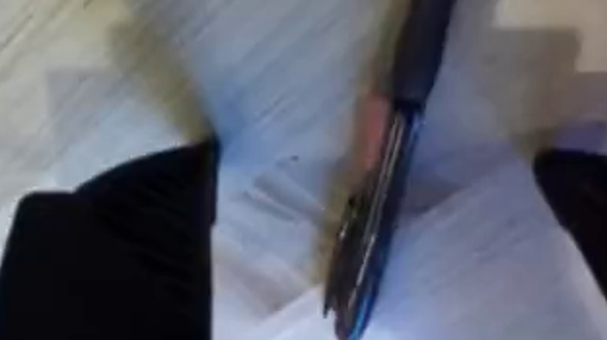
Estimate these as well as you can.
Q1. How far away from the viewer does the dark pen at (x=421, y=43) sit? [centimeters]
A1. 18 centimetres

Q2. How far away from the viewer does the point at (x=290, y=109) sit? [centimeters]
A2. 20 centimetres

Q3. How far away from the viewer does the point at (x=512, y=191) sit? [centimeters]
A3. 22 centimetres

